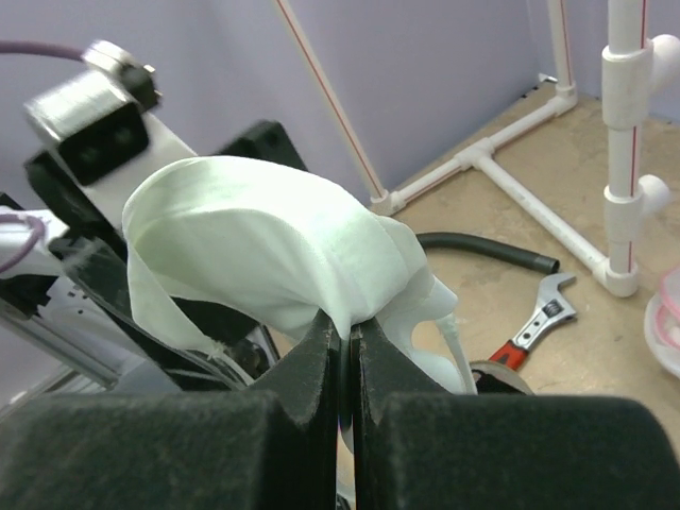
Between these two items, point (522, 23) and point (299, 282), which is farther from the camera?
point (522, 23)

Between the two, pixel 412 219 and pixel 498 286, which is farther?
pixel 412 219

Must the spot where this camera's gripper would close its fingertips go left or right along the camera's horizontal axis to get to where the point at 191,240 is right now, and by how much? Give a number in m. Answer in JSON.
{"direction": "left", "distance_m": 0.048}

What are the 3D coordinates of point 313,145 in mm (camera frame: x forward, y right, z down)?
(816, -46, -193)

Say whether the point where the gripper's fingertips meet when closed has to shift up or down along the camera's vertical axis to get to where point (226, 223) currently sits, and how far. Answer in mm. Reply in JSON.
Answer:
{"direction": "up", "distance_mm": 27}

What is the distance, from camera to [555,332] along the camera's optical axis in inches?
22.10

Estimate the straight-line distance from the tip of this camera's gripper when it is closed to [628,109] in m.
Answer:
0.34

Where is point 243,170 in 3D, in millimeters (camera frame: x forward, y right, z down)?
(132, -27, -24)

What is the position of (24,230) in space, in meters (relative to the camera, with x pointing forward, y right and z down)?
(0.424, -0.287, -0.023)

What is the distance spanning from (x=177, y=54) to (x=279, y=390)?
690 mm

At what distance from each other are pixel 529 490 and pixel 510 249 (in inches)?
25.83

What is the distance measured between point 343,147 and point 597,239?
1.458 feet

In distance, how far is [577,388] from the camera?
1.661 feet

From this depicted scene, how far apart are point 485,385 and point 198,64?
22.84 inches

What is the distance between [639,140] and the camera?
1.275 ft

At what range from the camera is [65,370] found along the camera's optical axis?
1.02 m

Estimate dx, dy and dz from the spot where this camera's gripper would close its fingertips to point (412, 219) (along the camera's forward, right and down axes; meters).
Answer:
(0.657, 0.125, -0.080)

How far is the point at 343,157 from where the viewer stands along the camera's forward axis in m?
0.85

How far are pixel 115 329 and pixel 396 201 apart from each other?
488 millimetres

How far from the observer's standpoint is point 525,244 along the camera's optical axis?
0.67m

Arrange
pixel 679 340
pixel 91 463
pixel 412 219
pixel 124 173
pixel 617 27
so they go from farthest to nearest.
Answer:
pixel 412 219, pixel 679 340, pixel 617 27, pixel 124 173, pixel 91 463

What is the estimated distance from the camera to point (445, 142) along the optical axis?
931mm

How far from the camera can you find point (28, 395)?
1034mm

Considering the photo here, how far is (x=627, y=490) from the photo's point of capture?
29 millimetres

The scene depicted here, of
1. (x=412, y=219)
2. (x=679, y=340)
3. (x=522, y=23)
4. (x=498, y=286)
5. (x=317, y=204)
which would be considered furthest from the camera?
(x=522, y=23)

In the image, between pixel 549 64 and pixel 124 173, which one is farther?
pixel 549 64

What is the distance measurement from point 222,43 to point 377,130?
0.31 metres
